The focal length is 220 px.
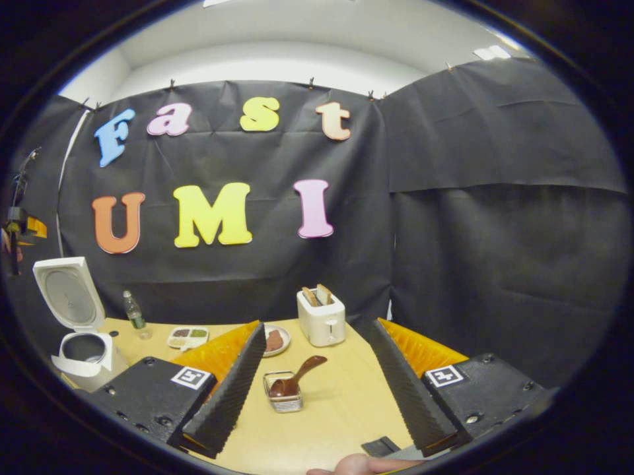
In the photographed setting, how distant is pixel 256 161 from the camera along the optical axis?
87.7 centimetres

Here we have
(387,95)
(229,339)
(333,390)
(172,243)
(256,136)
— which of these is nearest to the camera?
(229,339)

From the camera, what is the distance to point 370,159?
1025 mm

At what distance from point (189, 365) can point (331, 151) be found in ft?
3.522

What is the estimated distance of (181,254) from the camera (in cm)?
77.9

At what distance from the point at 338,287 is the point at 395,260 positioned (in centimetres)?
34.2

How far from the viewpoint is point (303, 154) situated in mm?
936

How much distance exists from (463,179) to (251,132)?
957 millimetres

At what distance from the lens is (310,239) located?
957 millimetres

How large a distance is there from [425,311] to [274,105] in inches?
54.19

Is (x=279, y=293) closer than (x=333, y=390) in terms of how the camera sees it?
No

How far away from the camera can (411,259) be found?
95.1cm

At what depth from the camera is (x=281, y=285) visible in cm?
92.1

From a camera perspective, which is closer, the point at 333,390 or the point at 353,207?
the point at 333,390

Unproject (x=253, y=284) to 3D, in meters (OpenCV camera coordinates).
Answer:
(-0.276, 0.231, 0.880)

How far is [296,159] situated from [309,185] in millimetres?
151

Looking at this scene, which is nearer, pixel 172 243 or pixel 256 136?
pixel 172 243

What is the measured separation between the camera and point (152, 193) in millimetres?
711

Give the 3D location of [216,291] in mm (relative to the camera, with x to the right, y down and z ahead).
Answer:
(-439, 269, 824)

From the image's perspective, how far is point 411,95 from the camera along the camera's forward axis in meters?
0.814

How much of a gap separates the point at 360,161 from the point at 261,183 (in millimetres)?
515

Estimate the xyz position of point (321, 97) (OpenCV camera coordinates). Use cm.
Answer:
(3.3, -91.0, 95.9)

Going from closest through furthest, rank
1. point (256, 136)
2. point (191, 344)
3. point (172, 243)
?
point (191, 344), point (172, 243), point (256, 136)
